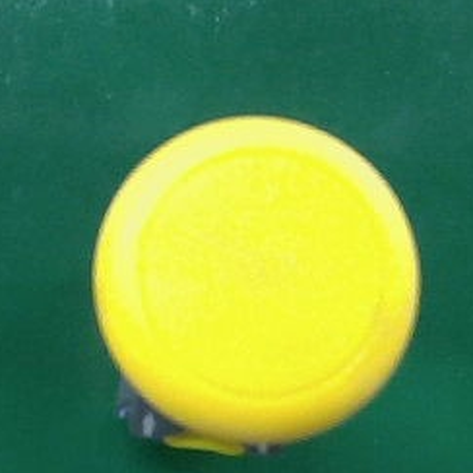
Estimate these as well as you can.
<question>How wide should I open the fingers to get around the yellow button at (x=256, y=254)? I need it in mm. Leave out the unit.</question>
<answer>44</answer>
